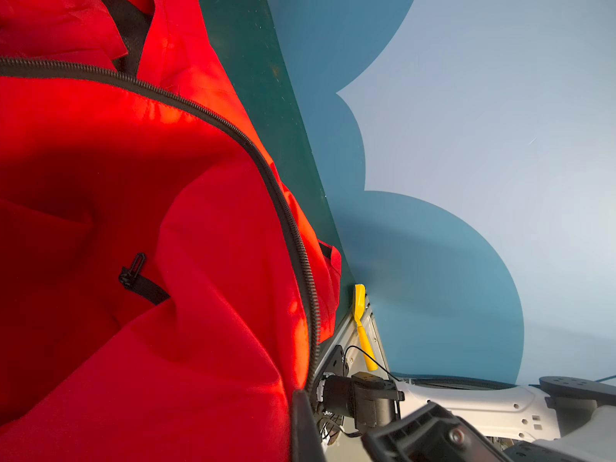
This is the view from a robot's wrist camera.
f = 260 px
Check which of the point at (x=35, y=243) and the point at (x=486, y=61) is farther from the camera. The point at (x=486, y=61).
Figure out whether the point at (x=441, y=390) or the point at (x=549, y=267) is nearer the camera. The point at (x=441, y=390).
Which sits further from the lens, the point at (x=32, y=46) or the point at (x=437, y=215)? The point at (x=437, y=215).
How far back from the lens is the point at (x=457, y=18)? Roughly is fine. Don't use digits. Four hundred eighty-four millimetres.
How far are the point at (x=441, y=390) and the point at (x=32, y=46) from each other? Roughly is fine. Don't use digits. Six hundred sixteen millimetres.
